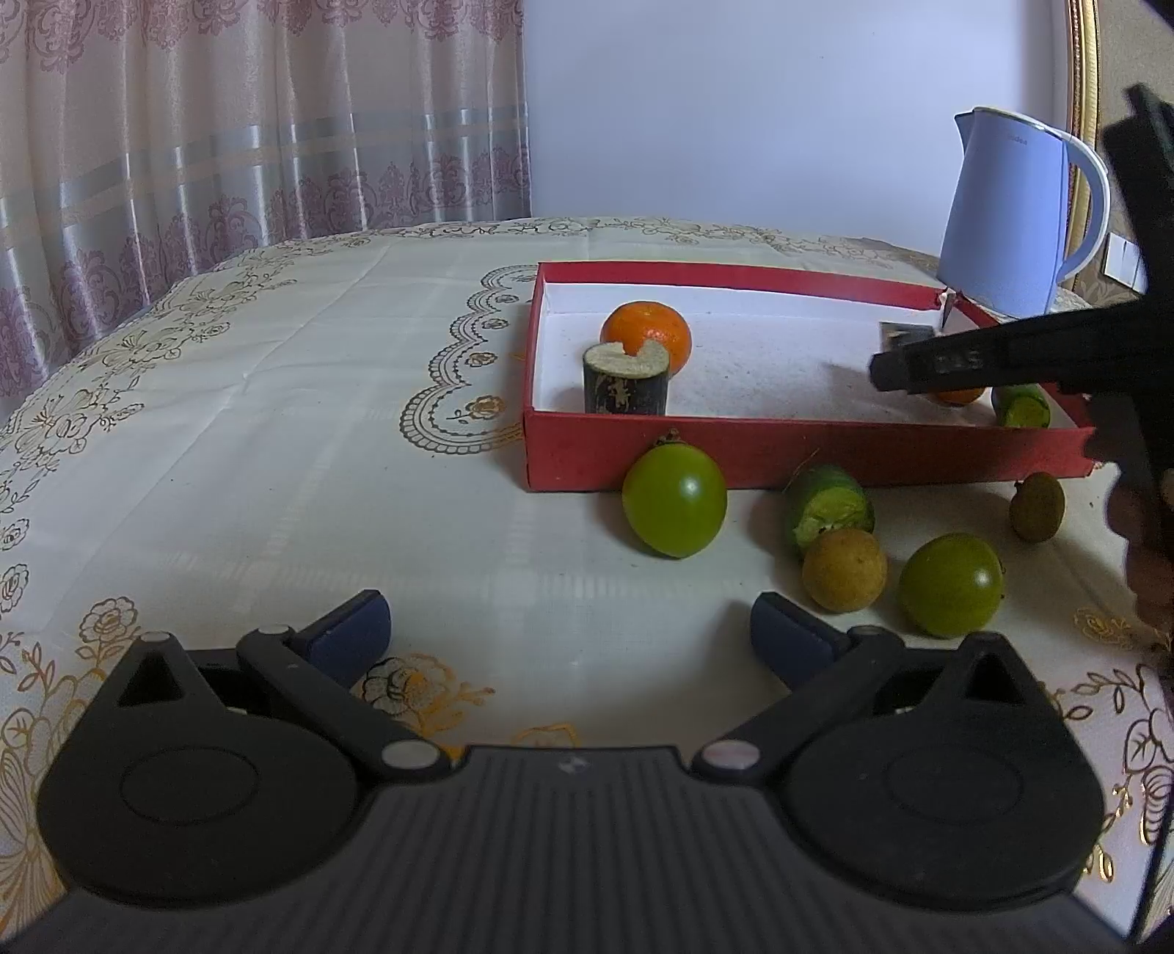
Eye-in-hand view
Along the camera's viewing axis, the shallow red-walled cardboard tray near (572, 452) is 7 inches out.
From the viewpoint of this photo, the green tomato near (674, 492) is 6 inches away.
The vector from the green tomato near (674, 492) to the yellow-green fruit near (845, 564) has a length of 2 inches.
